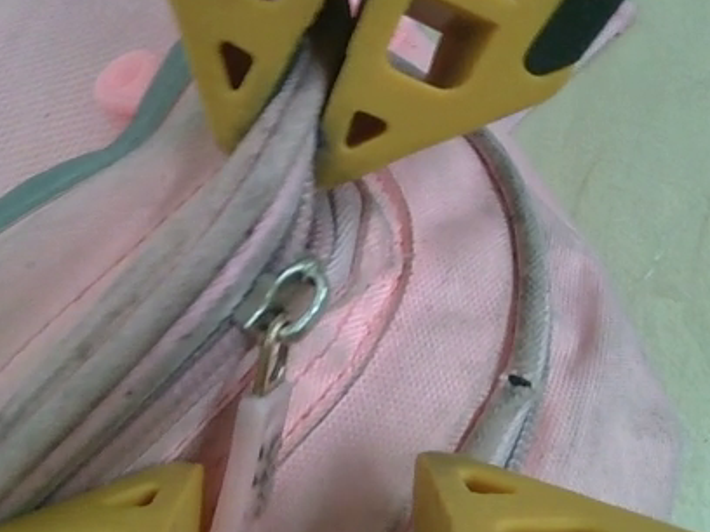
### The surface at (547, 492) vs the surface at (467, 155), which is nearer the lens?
surface at (547, 492)

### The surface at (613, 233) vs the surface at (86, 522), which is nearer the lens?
surface at (86, 522)

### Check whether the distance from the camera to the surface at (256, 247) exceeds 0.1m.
no

